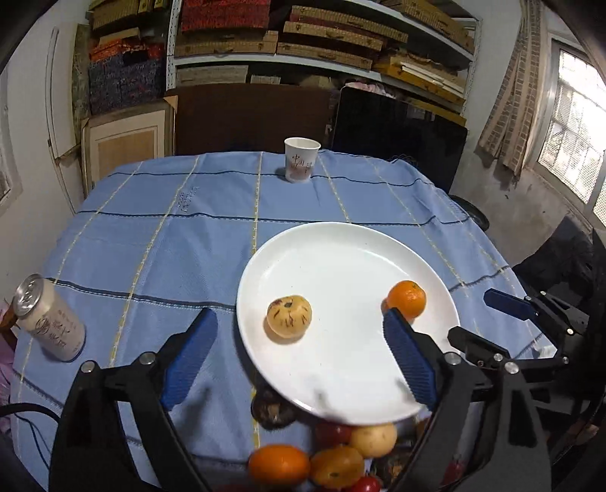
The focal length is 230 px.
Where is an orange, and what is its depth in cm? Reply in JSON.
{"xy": [406, 299], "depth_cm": 22.8}
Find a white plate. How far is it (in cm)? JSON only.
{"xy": [340, 394], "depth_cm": 18.0}
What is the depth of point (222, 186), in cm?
42.6
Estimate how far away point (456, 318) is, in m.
0.226
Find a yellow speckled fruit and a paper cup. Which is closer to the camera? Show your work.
Yellow speckled fruit: at (289, 316), depth: about 19.6 cm
Paper cup: at (301, 159), depth: about 43.0 cm
Comparison: 19.6 < 43.0
Answer: yellow speckled fruit
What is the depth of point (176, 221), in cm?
33.1
